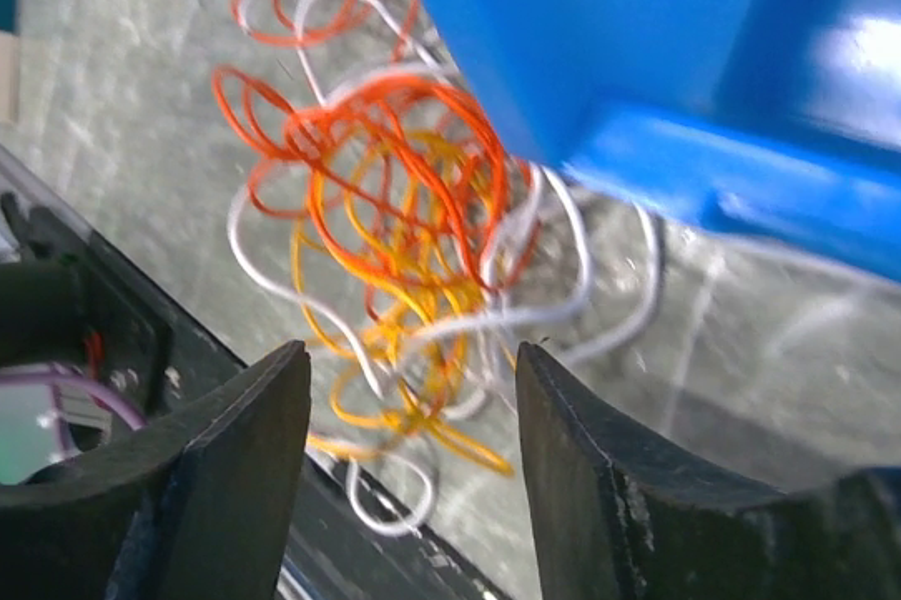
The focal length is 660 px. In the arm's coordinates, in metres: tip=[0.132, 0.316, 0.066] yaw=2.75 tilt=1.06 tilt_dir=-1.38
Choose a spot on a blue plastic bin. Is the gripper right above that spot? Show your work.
Blue plastic bin: pixel (720, 50)
Where the gripper would land: (547, 333)
Offset right in the image ≈ 0.050 m
Offset up in the image ≈ 0.067 m
Image right, in the arm's axes = (cos(yaw), sin(yaw)) = (cos(2.75), sin(2.75)) = (-0.924, 0.382)
Image up, in the arm's axes = (-sin(yaw), cos(yaw)) = (-0.382, -0.924)
Move = offset right × image right + offset up × image up = 0.050 × (-0.924, 0.382) + 0.067 × (-0.382, -0.924) = (-0.072, -0.043) m
Goal = tip + move = (0.132, 0.316) + (-0.072, -0.043) = (0.060, 0.273) m
Distance to move = √((-0.072)² + (-0.043)²) = 0.084 m
Lined up (within 0.02 m)? 0.084 ≥ 0.02, so no
